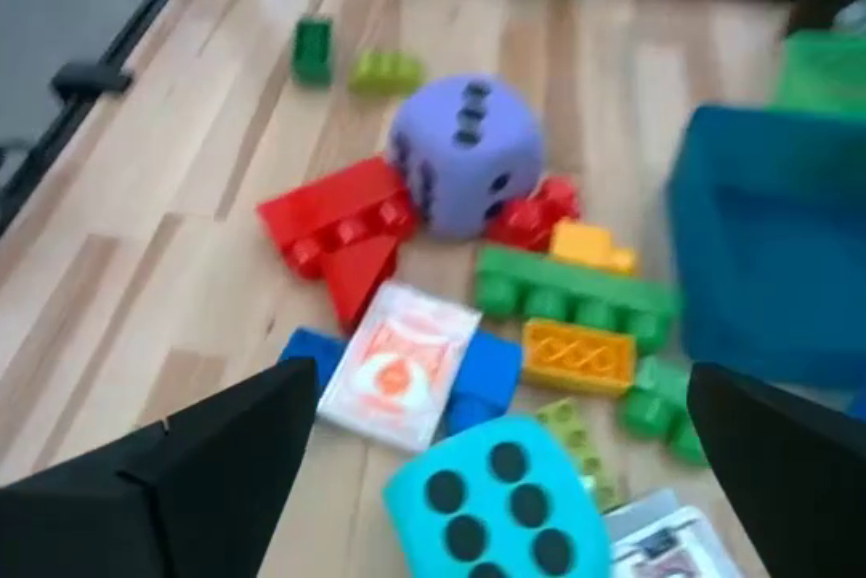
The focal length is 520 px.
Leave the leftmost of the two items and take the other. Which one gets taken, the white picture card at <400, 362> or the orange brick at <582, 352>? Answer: The orange brick
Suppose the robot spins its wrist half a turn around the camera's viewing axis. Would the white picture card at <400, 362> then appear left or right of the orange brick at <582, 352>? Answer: Right
